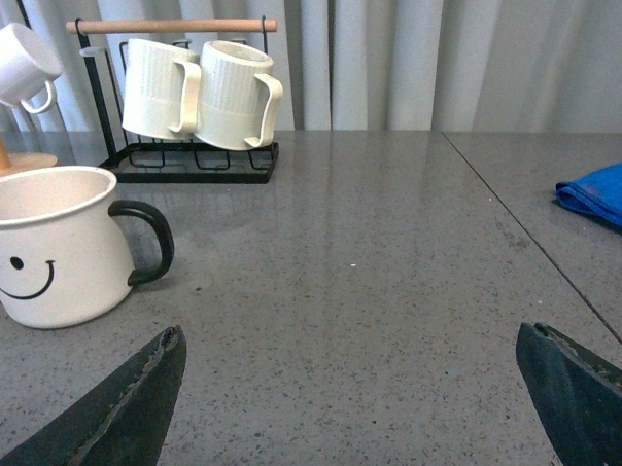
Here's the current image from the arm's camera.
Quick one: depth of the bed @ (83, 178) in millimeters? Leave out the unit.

not found

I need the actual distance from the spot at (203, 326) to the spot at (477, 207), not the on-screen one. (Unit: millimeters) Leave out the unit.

320

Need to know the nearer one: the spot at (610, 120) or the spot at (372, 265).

spot at (372, 265)

